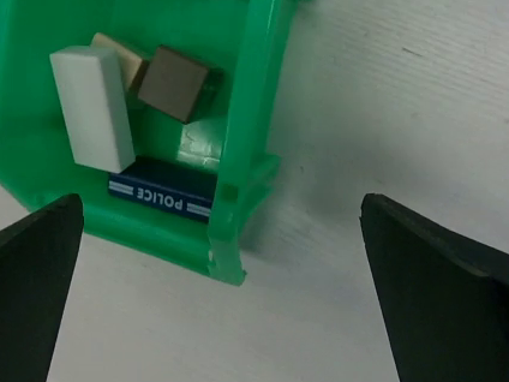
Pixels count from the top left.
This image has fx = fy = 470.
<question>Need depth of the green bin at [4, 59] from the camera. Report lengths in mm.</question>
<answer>204 millimetres</answer>
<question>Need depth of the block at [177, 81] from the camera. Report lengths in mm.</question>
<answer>221 millimetres</answer>
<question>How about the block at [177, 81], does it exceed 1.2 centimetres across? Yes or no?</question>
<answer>yes</answer>
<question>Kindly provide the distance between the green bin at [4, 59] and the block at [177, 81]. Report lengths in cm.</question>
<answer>7.6 centimetres</answer>
